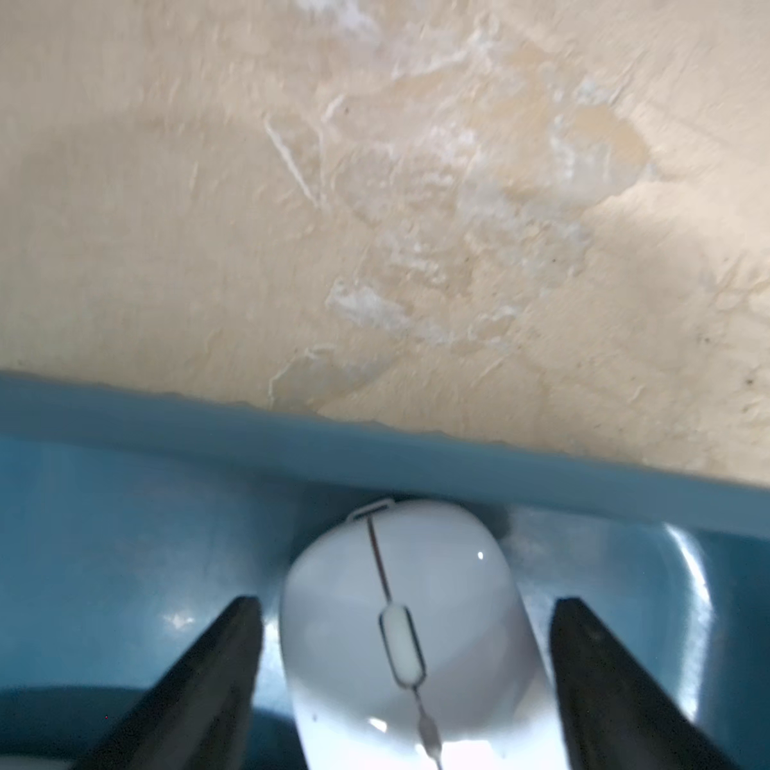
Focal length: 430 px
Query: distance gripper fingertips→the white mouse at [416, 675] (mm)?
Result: Close to 11 mm.
